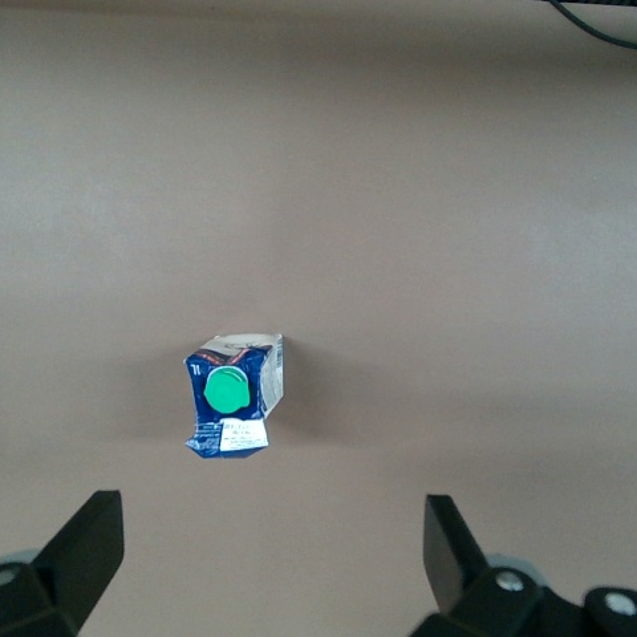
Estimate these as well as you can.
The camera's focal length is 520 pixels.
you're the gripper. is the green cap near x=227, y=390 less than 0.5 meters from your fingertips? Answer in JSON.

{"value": true}

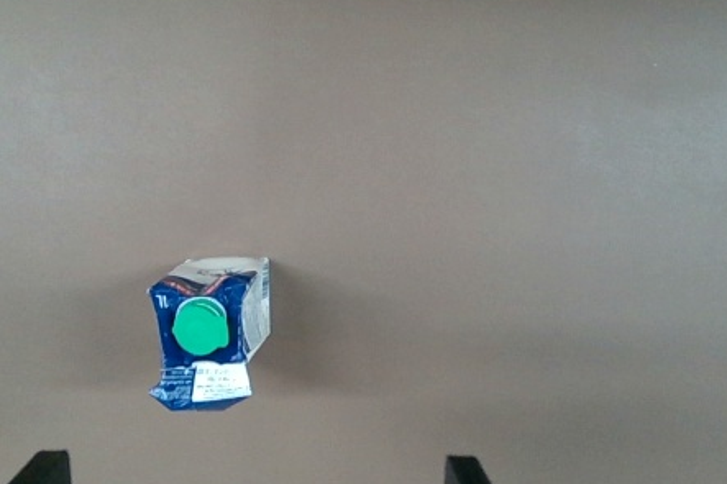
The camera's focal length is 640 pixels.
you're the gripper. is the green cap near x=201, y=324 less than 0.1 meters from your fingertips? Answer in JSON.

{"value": false}

